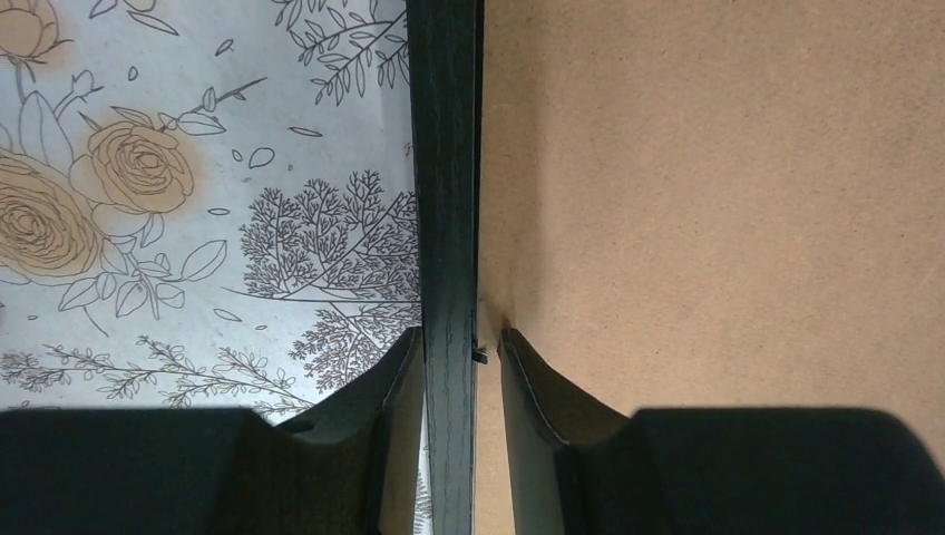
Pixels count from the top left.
From the end effector fingertips to the black moulding at (446, 167) it is 5.1 centimetres.
